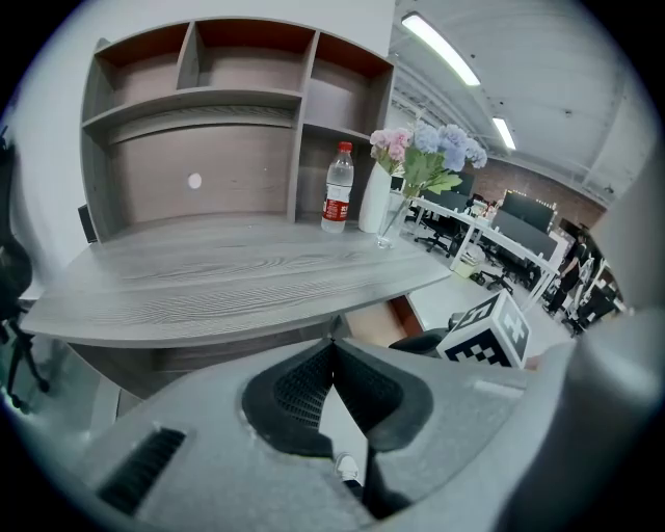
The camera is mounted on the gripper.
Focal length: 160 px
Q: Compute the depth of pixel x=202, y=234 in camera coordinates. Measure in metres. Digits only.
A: 0.311
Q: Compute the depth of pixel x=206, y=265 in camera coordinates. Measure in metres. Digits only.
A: 0.224
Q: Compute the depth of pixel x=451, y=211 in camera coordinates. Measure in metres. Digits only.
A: 1.787
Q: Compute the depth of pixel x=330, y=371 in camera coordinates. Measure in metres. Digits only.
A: 0.096
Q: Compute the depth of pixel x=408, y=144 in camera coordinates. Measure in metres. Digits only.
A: 0.234
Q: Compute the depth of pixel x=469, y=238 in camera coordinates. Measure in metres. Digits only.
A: 1.673
